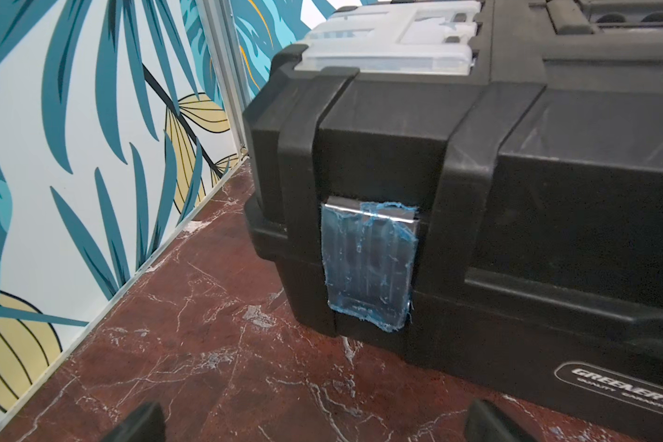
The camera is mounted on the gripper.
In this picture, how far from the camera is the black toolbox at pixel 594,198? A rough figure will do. 4 inches
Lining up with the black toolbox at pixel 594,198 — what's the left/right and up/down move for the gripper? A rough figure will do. 4 inches right, 2 inches up
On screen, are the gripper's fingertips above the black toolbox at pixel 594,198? no
